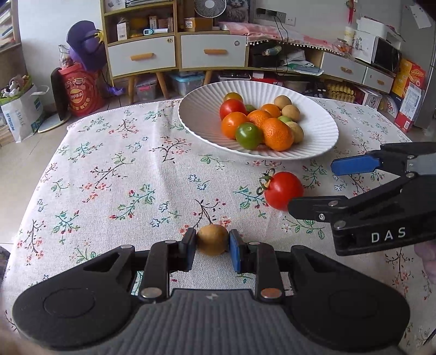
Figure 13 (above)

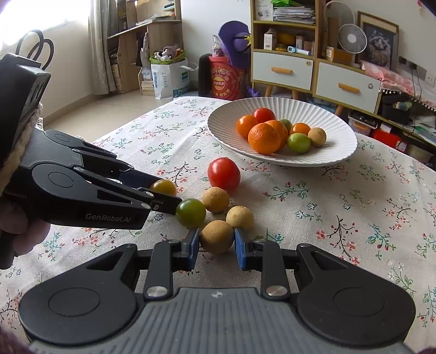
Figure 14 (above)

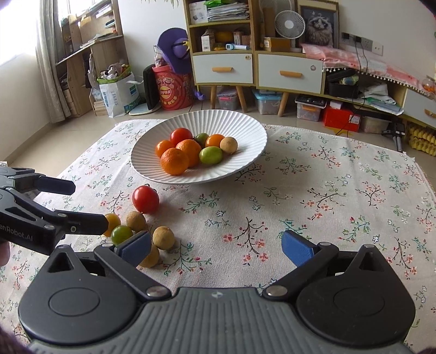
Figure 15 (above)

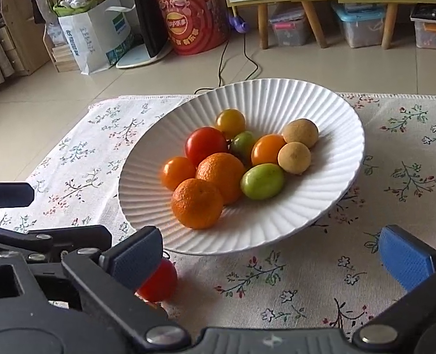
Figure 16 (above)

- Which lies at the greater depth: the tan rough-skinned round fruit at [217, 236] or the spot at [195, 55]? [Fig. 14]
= spot at [195, 55]
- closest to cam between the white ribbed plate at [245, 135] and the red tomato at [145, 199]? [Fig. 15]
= red tomato
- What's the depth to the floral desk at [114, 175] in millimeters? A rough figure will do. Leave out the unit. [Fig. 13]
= 212
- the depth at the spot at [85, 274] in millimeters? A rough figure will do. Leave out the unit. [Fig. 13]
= 60
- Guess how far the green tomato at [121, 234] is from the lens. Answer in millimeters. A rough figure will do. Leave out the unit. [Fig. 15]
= 204
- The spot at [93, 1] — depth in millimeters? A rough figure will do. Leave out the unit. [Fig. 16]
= 1366
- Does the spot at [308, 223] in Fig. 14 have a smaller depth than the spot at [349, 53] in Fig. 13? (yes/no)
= yes
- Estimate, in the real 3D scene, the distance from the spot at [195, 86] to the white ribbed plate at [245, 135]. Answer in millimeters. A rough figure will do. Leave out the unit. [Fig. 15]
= 1113
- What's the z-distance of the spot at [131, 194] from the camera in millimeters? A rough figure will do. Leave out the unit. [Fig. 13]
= 195
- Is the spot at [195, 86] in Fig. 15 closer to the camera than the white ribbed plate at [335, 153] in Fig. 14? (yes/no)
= no
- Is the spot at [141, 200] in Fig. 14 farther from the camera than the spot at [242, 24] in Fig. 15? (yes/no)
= no
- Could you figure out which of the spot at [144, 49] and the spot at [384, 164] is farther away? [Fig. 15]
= spot at [144, 49]
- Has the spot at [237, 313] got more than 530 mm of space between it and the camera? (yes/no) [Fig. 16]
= no
